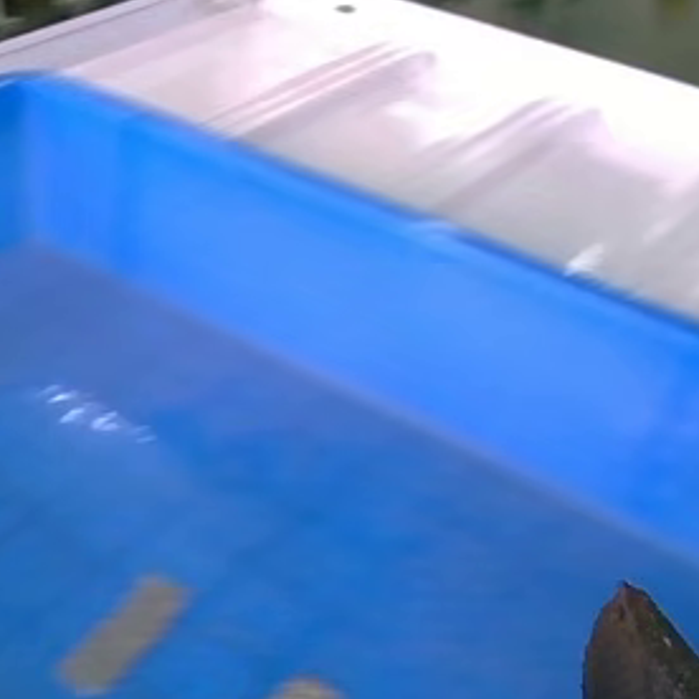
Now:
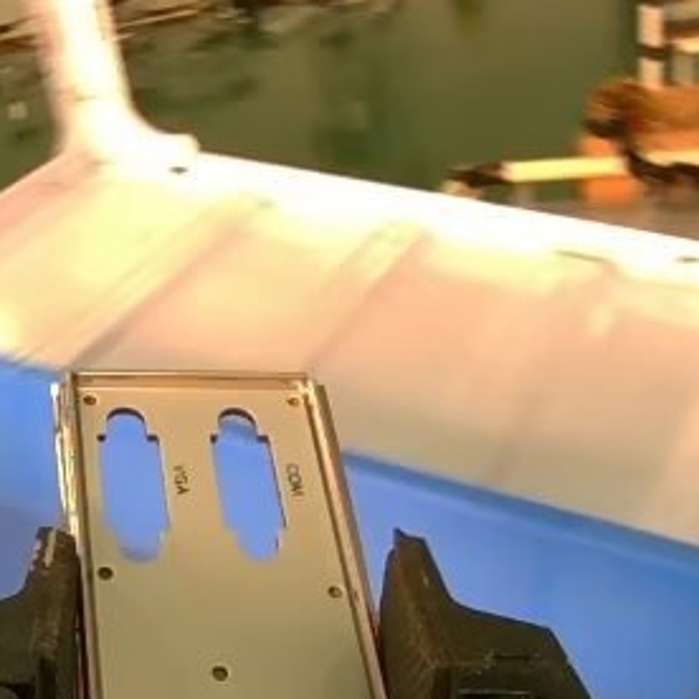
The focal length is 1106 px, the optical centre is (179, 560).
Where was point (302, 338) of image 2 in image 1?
[440, 181]
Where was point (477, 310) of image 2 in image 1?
[642, 187]
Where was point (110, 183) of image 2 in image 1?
[268, 15]
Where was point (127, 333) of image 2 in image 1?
[257, 145]
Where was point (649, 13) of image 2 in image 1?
out of view
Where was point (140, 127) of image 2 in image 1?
out of view
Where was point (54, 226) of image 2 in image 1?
[202, 44]
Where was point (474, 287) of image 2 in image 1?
[644, 166]
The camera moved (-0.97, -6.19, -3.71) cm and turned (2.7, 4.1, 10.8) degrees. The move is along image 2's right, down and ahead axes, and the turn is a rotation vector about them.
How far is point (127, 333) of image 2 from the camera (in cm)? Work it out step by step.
Match in image 1: (257, 145)
Lens distortion: small
With the camera's turn undone = (257, 145) rotated by (-2.7, -4.1, -10.8) degrees = (105, 203)
Parallax in y = 203 − 333 = -130 px
Pixels from centre = 203 − 560 = -357 px
Depth = (focal length × move down − pixels from centre × move ahead) ÷ parallax = (1106 × (-6.19) − (-357) × (-3.71)) ÷ (-130) = (-6846.14 − 1324.47) ÷ (-130) = -8170.61 ÷ (-130) = 62.9 cm
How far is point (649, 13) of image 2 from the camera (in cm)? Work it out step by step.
Match in image 1: out of view, so can't triangulate
Depth by eye ≈ 254.9 cm
